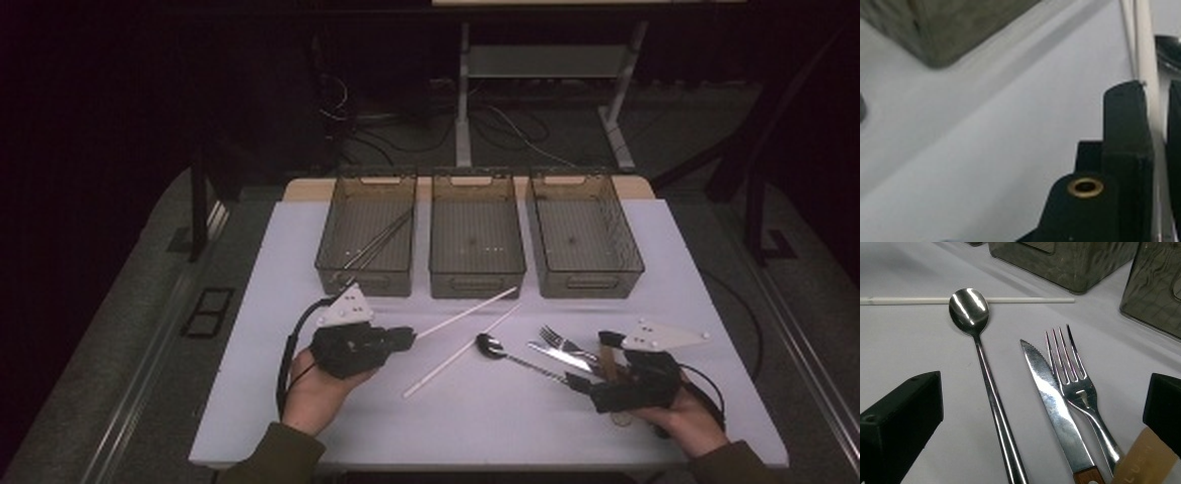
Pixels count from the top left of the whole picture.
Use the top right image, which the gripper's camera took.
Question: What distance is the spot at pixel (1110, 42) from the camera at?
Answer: 24.7 centimetres, roughly.

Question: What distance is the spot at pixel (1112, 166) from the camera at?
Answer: 7.6 centimetres, roughly.

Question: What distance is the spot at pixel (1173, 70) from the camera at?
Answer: 23.4 centimetres, roughly.

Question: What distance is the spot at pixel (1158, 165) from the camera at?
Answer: 9.3 centimetres, roughly.

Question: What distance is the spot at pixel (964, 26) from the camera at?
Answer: 23.0 centimetres, roughly.

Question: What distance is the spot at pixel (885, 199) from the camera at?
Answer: 19.8 centimetres, roughly.

